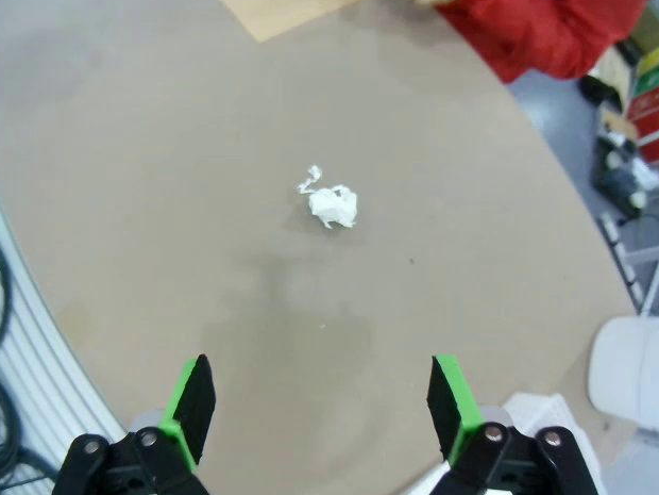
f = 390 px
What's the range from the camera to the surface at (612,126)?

1504 mm.

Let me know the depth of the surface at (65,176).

349 mm.

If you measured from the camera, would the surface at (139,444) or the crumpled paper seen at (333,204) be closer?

The surface at (139,444).

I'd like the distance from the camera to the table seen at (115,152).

360 mm.

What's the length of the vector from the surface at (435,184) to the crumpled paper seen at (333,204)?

124 mm.

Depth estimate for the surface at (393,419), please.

368 mm.

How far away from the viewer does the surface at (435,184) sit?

407 mm.

